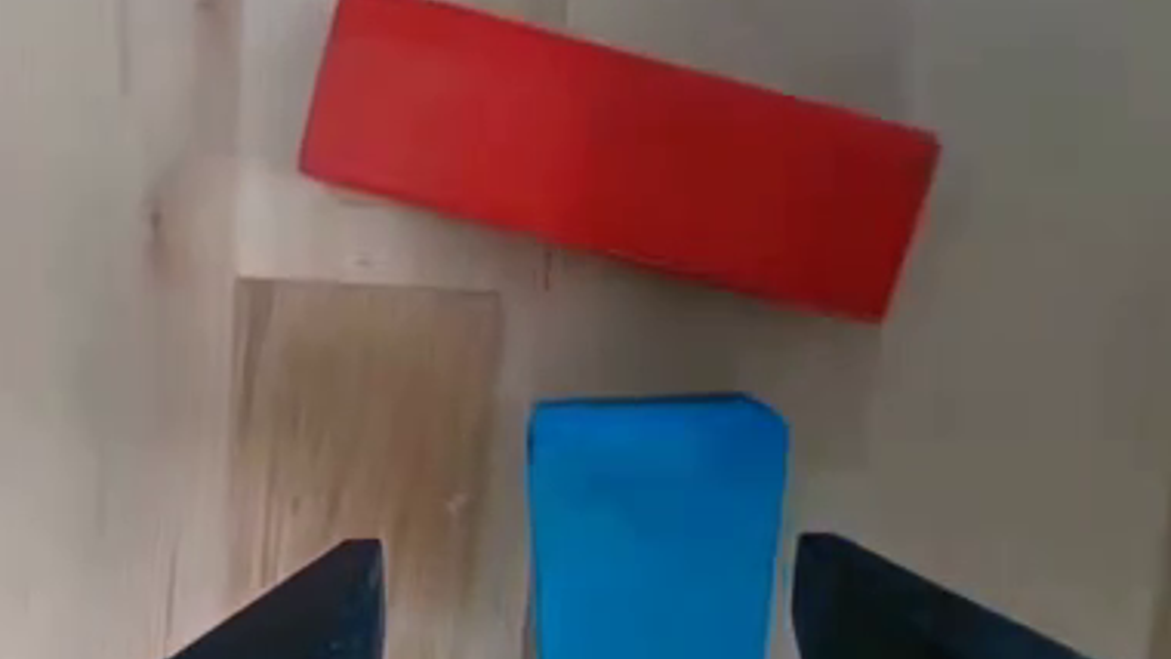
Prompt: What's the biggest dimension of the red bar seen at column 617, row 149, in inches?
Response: 2.9 in.

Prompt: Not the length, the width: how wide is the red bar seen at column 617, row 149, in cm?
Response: 2.4 cm.

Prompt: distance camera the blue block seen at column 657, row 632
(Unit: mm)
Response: 129 mm.

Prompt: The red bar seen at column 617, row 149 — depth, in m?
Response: 0.120 m.

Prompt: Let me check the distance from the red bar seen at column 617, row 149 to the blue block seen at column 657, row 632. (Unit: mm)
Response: 61 mm.

